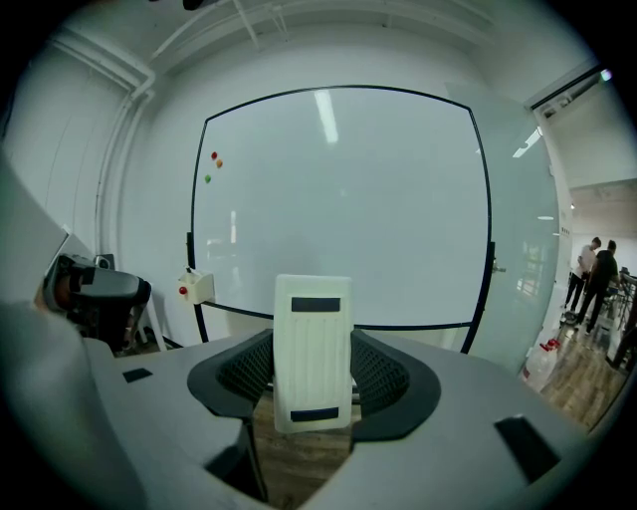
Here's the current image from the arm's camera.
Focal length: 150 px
Q: distance from camera to the point at <374, 205>? No need to be exact. Don't use digits.
A: Forty-three centimetres
Q: Camera distance of the white box near <197, 288>? No need to be exact. Don't use digits.
A: Fifty centimetres
Q: Give me the range from the camera to the point at <318, 320>. No need to be exact. Don't use digits.
A: Eight centimetres
